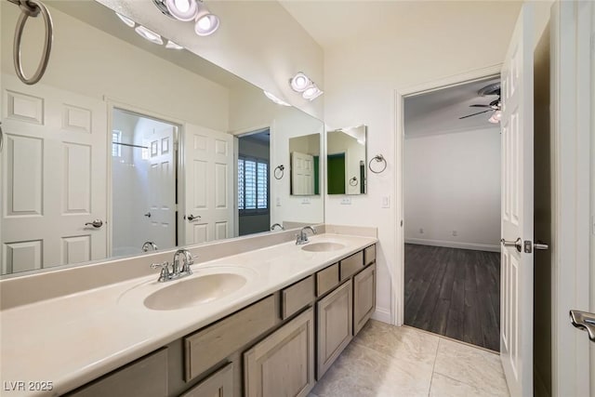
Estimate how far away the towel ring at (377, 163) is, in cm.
210.4
